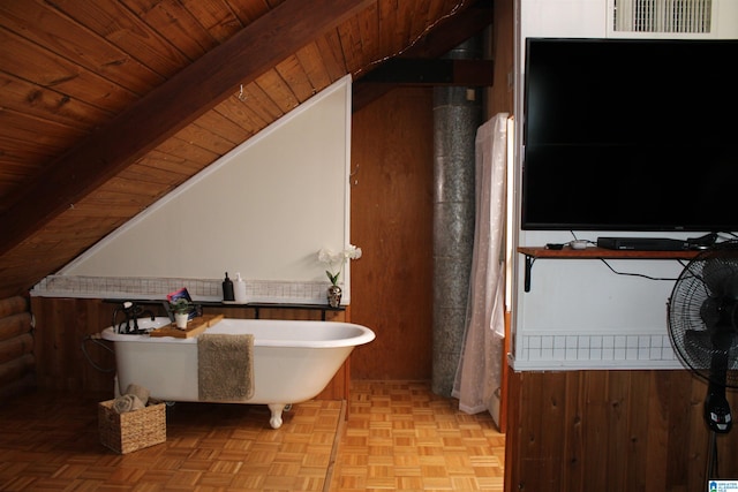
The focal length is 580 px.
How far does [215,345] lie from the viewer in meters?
3.25

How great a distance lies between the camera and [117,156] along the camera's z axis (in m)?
2.60

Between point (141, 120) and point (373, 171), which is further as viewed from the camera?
point (373, 171)

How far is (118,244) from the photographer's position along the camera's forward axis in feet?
13.3

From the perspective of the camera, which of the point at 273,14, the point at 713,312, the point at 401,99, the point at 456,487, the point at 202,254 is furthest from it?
the point at 401,99

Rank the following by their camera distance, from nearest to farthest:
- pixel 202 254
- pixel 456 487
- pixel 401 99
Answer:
pixel 456 487 → pixel 202 254 → pixel 401 99

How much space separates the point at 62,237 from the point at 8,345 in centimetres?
94

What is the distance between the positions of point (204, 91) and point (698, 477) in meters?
2.66

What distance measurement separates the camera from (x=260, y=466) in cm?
297

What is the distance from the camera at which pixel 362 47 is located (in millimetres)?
3490

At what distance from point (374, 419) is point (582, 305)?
201cm

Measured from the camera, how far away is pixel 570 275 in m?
2.47

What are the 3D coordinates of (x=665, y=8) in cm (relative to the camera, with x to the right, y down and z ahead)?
(121, -97, 238)

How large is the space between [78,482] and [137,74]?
1.91 m

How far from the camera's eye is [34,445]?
3182 mm

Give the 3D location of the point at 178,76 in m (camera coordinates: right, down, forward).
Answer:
(-0.81, -0.72, 2.48)

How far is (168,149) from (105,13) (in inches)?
57.0

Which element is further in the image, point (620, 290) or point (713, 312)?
point (620, 290)

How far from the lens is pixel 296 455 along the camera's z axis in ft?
10.2

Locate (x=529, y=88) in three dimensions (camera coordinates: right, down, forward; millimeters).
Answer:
(638, -627, 2318)

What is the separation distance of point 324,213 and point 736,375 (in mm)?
2593

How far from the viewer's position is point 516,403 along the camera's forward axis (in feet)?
8.02

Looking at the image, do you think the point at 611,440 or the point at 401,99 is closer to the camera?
the point at 611,440
